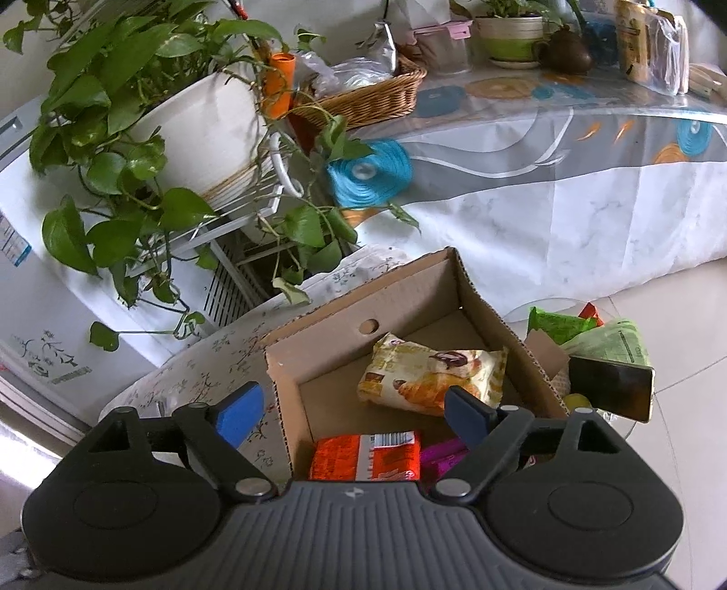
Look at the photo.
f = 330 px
> How far from the camera would you say the spot at column 333, row 541 is in centimetres?
4.3 cm
> which is nearer, the spot at column 374, row 213 or the spot at column 451, row 536
the spot at column 451, row 536
> Taking 4.8 cm as the threshold, is the spot at column 241, row 420 beyond it from the camera?
yes
> How far do you reckon the spot at column 374, row 213 is from the spot at column 585, row 238 in centimetres?
35.8 cm
> Give the 3D distance separating the spot at column 595, row 424 and the spot at column 367, row 76. Answer in centimetres.
46.7 cm
> Of the spot at column 595, row 424 and the spot at column 367, row 76, which lies nearer to the camera?
the spot at column 595, row 424
> Guess how far the spot at column 585, row 238 is from the lens. Answer in centimetres.
45.8 cm
> need distance the spot at column 241, row 420 to the spot at column 333, row 541
Answer in centimetres.
7.0 cm
